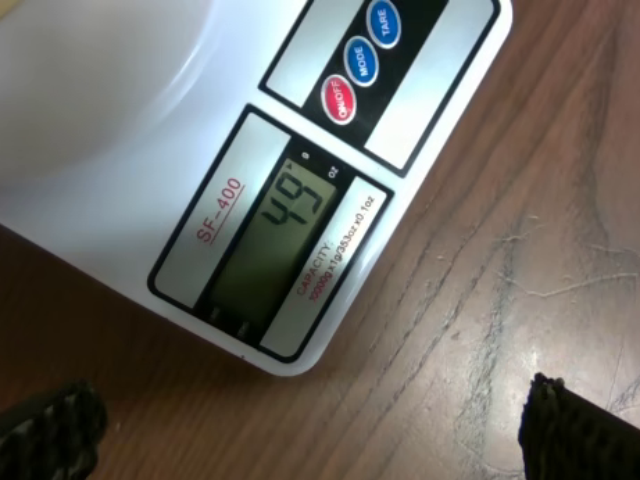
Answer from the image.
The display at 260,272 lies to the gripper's left.
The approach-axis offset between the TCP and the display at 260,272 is 5.9 centimetres.
